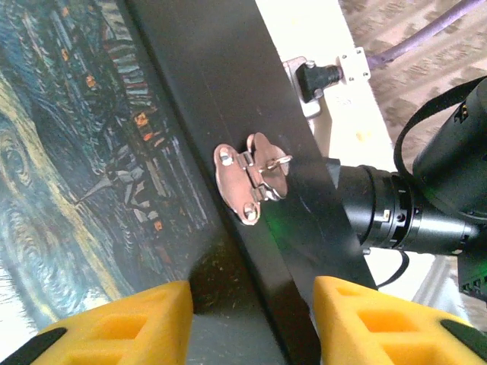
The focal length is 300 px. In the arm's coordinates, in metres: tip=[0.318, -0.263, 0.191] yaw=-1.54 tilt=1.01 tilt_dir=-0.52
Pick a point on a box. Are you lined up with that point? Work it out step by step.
Box: pixel (213, 61)
Spot straight below the gripper: (251, 291)
Gap right in the picture ≈ -0.027 m
Gap up in the picture ≈ 0.065 m
Picture right, in the arm's axes = (cos(yaw), sin(yaw)) = (cos(-1.54), sin(-1.54)) = (0.031, -1.000)
Picture up, in the arm's axes = (-sin(yaw), cos(yaw)) = (1.000, 0.031)
Move = gap right · picture right + gap up · picture up = -0.027 · (0.031, -1.000) + 0.065 · (1.000, 0.031) = (0.064, 0.029) m
Target = tip + move = (0.318, -0.263) + (0.064, 0.029) = (0.382, -0.234) m
Distance to move = √(0.064² + 0.029²) = 0.070 m
Lined up (within 0.02 m)? 0.070 ≥ 0.02, so no
